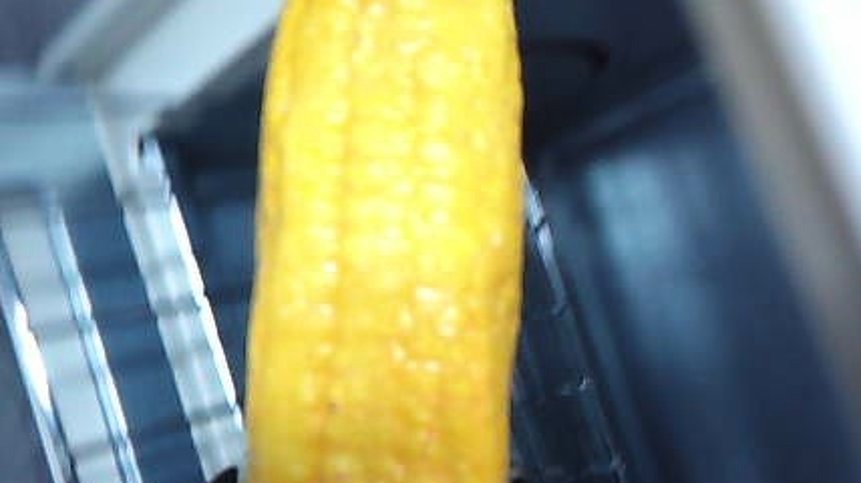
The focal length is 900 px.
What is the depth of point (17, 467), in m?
0.23
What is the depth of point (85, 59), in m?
0.22
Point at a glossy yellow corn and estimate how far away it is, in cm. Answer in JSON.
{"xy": [389, 200], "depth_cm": 10.2}
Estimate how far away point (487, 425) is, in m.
0.10
